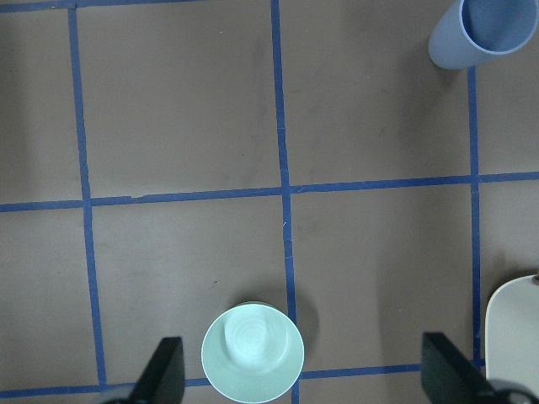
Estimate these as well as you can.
> Along the approach axis only, how far from the fingertips to the mint-green bowl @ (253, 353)? In cm, please.
32.2cm
> The gripper must shift which way to line up with the mint-green bowl, left or right?
left
> Vertical misalignment, gripper frame, to the mint-green bowl: how much and which way? In cm, please.
16.9cm down
